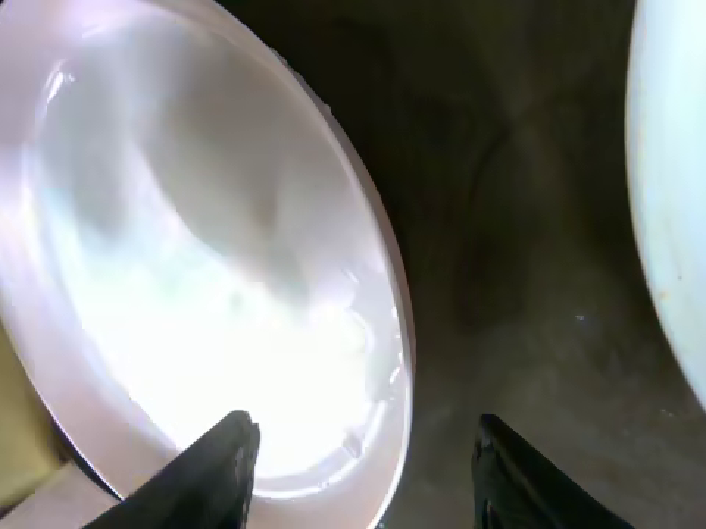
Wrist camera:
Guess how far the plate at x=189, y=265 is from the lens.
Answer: 6 in
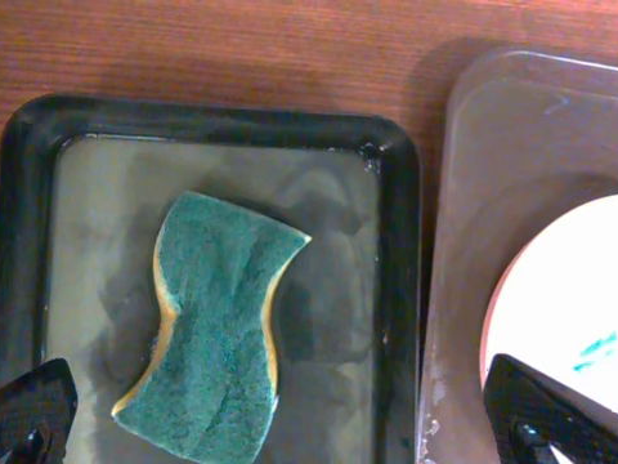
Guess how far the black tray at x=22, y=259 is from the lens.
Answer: 7 in
